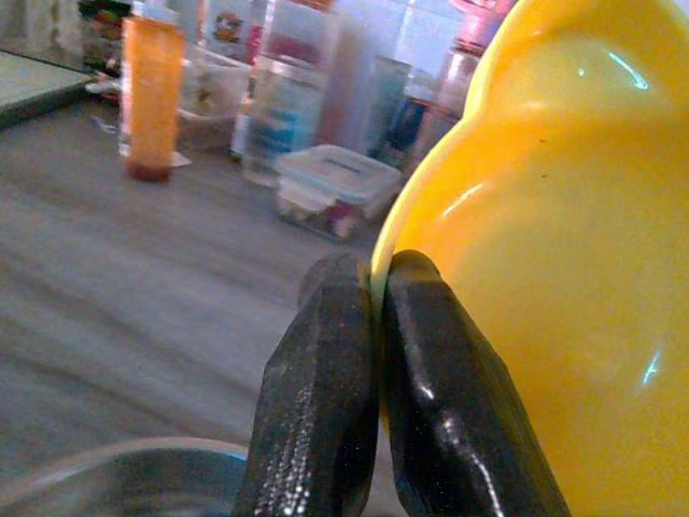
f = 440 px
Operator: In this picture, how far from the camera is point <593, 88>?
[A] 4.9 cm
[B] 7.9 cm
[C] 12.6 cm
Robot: C
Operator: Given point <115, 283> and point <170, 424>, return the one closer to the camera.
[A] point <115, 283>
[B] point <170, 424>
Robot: B
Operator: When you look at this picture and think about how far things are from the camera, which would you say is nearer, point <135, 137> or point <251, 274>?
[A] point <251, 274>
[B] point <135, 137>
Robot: A
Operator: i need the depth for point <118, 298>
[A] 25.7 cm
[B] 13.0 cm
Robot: A
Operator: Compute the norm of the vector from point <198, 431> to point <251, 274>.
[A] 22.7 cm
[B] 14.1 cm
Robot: B
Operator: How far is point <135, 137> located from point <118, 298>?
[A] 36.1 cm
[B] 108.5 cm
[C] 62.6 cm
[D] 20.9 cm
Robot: D
